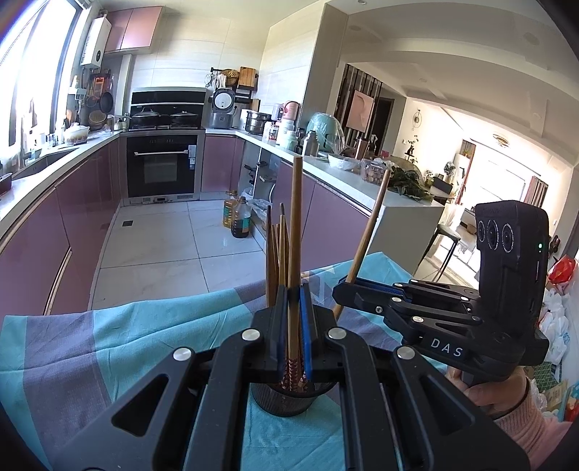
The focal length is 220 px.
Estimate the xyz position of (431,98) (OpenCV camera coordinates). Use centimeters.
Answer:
(251.2, -244.0, 287.2)

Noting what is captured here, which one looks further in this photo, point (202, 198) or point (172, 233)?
point (202, 198)

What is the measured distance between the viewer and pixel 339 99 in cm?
290.4

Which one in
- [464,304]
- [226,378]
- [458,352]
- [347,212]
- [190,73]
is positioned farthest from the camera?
[190,73]

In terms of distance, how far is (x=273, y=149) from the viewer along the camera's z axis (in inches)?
54.23

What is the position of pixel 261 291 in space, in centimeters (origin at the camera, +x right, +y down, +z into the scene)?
(-5.2, 10.0, 38.4)

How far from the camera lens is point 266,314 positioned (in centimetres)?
9.1

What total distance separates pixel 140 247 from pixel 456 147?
21.013 feet

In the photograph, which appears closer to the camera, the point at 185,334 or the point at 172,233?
the point at 185,334

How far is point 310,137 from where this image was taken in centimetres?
132.2

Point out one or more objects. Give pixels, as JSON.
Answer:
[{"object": "upright chopstick", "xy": [296, 225]}, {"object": "mesh cup", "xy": [286, 400]}]

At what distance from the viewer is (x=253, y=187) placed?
178.3cm

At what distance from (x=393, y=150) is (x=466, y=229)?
87.03 inches

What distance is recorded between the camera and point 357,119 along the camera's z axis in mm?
3182

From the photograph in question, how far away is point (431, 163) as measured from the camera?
13.985 ft

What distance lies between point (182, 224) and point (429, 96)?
4.336 m

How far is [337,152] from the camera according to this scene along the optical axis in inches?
62.31

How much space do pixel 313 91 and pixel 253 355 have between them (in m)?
1.882
